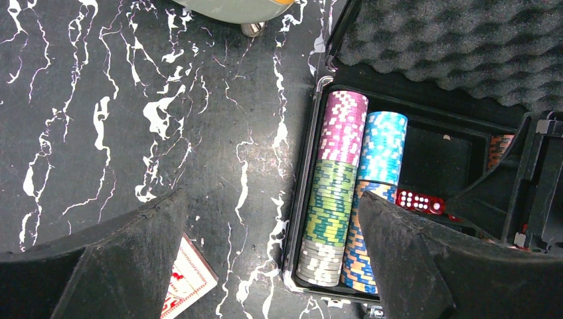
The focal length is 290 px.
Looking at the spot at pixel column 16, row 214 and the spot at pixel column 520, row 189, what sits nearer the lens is the spot at pixel column 520, row 189.
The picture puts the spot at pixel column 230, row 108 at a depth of 11.6in.
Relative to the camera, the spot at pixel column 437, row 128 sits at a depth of 12.1in.
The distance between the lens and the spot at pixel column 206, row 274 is 10.3in.
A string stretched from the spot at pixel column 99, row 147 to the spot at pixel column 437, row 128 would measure 13.6in.
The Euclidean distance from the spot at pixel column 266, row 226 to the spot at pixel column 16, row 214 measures 9.1in.
